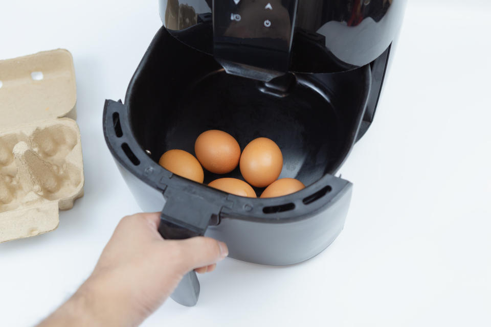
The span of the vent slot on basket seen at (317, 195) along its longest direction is 3 centimeters.
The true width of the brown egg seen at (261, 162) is 4 centimeters.
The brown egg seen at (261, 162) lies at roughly 73 centimeters from the camera.
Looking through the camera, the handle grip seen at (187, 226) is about 61 centimeters away.
